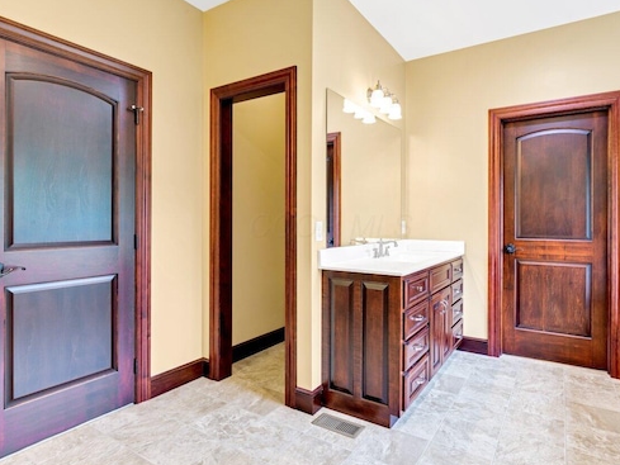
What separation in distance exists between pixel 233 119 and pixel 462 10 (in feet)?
6.40

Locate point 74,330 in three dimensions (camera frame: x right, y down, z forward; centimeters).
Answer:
(-132, 55, 223)

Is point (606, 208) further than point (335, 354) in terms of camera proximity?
Yes

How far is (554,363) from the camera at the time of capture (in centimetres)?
306

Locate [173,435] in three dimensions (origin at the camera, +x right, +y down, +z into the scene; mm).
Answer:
(-740, 1104, 2140)

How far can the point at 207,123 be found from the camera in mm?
2852

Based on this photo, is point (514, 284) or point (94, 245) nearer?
point (94, 245)

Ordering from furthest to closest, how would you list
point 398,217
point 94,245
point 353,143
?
point 398,217 → point 353,143 → point 94,245

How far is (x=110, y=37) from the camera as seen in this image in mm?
2326

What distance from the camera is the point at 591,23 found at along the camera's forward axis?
2.78 m

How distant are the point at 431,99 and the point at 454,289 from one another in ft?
5.86

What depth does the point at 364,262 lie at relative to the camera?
258 centimetres

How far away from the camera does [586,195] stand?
2.91 metres

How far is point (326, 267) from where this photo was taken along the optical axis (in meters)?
2.39

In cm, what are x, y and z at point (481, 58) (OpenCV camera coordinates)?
(152, -154, 325)

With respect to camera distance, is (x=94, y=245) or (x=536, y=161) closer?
(x=94, y=245)

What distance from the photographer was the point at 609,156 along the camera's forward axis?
9.13 ft

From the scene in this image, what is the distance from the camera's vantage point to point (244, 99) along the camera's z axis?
2.80m

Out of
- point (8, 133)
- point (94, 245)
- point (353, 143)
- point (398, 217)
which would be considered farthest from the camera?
point (398, 217)

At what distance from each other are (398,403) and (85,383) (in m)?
1.79

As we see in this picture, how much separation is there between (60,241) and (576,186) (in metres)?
3.63

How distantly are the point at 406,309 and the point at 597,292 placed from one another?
6.15ft

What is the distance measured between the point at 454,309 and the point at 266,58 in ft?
7.86
